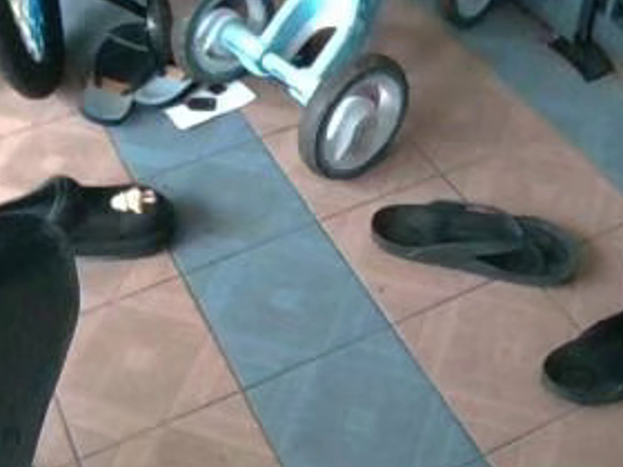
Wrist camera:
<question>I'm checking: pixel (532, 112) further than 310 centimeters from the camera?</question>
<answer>no</answer>
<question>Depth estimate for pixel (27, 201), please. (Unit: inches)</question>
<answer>44.5 inches</answer>
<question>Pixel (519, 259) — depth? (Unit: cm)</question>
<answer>106.0 centimeters</answer>
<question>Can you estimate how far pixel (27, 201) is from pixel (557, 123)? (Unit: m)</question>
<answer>0.708 meters</answer>
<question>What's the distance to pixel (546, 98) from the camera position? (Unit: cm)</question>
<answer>126.2 centimeters</answer>
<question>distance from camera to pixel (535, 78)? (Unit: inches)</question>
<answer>50.8 inches</answer>
